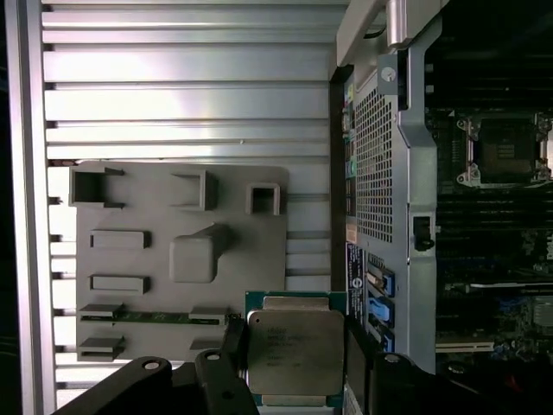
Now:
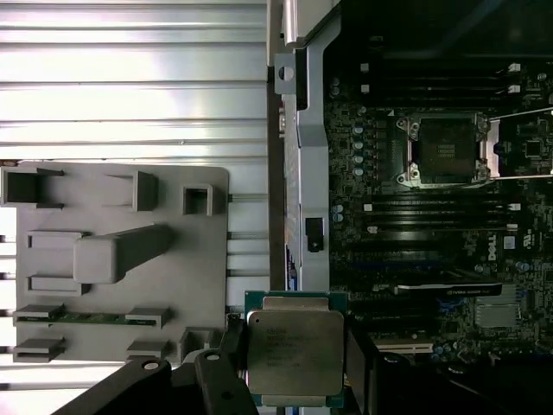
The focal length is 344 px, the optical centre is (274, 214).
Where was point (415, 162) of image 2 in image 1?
[475, 163]
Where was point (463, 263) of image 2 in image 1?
[522, 262]
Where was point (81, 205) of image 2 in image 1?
[142, 204]
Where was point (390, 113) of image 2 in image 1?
[451, 114]
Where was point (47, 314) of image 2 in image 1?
[110, 313]
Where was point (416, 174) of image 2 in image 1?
[477, 174]
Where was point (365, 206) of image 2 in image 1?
hidden
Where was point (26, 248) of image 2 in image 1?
[88, 248]
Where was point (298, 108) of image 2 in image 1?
[399, 108]
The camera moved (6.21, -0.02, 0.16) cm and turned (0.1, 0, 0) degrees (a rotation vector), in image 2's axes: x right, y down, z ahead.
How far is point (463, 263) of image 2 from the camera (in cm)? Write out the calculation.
Same point in image 1: (522, 262)
Lens distortion: small
Corrected for the turn = (522, 262) rotated by (-0.1, 0, 0) degrees = (522, 263)
Disparity in x = 522 - 463 = 59 px
Pixels from centre = 522 - 274 = 248 px
Depth = (focal length * move right - pixels from centre * move ahead) / disparity = (344 * 6.21 - 248 * 0.16) / 59 = (2136.24 - 39.68) / 59 = 2096.56 / 59 = 35.5 cm
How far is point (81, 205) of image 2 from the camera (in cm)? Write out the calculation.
Same point in image 1: (142, 204)
Lens distortion: small
Corrected for the turn = (142, 204) rotated by (-0.1, 0, 0) degrees = (142, 205)
Disparity in x = 142 - 81 = 61 px
Pixels from centre = 142 - 274 = -132 px
Depth = (focal length * move right - pixels from centre * move ahead) / disparity = (344 * 6.21 - (-132) * 0.16) / 61 = (2136.24 - (-21.12)) / 61 = 2157.36 / 61 = 35.4 cm
